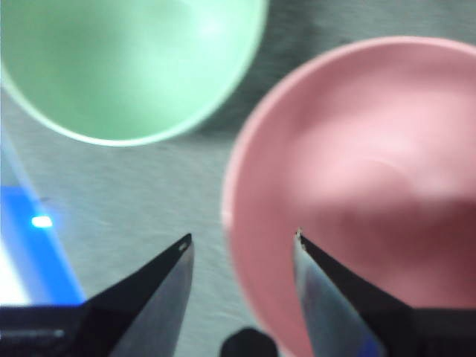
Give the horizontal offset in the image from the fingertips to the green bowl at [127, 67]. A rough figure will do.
Approximately 8 centimetres to the left.

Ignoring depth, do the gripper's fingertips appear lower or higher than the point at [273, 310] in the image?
The gripper's fingertips are higher in the image.

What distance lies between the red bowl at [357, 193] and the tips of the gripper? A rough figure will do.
The red bowl at [357, 193] is 12 centimetres away.

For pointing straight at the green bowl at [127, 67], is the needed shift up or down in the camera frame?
It's up.

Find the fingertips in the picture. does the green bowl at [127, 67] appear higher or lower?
The green bowl at [127, 67] is higher in the picture.

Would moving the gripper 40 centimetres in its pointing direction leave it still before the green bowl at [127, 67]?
No

